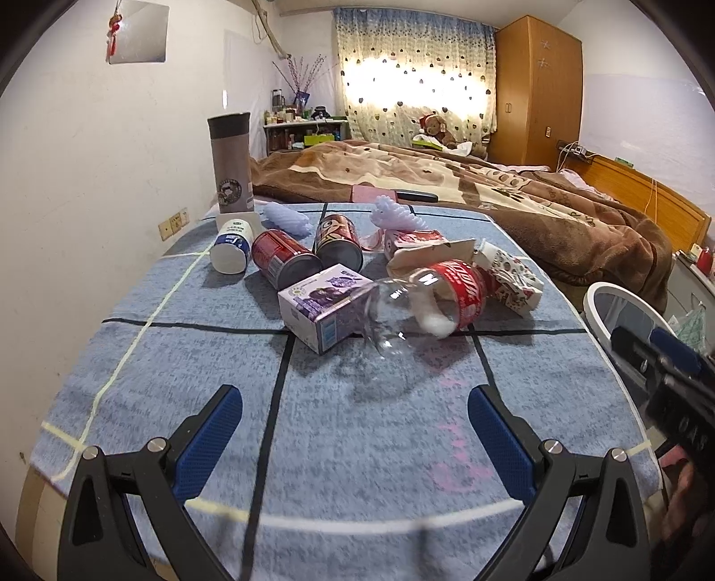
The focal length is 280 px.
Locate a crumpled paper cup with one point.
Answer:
(510, 273)

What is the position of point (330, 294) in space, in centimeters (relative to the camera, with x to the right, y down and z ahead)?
(-1.7, -1.1, 21.1)

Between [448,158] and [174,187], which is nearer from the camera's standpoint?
[174,187]

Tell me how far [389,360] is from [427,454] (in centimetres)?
7.9

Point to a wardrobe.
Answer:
(536, 90)

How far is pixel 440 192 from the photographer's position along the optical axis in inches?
31.41

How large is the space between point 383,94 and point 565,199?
1977mm

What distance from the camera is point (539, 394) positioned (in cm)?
17.2

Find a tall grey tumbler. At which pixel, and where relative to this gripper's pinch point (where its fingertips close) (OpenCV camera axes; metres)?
(230, 163), offset (-0.197, -0.267, 0.236)

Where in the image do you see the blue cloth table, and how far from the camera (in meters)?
(358, 425), 0.162 meters

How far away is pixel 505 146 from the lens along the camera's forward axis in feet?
5.908

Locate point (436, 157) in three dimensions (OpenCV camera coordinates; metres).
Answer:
(0.471, -0.860, 1.353)

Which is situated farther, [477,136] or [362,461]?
[477,136]

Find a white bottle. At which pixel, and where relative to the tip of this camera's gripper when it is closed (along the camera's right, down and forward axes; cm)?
(230, 250), offset (-13.4, -9.7, 14.5)

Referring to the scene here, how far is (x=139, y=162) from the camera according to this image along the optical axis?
78.1 cm

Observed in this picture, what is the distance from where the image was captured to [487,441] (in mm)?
87

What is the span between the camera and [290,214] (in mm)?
381

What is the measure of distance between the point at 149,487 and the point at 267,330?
0.187m

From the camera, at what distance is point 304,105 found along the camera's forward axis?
2.054 m

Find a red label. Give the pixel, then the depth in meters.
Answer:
(464, 290), 0.195 meters

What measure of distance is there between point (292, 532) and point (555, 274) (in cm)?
81.2

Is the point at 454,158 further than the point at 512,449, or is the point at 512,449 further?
the point at 454,158

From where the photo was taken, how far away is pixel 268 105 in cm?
185.0
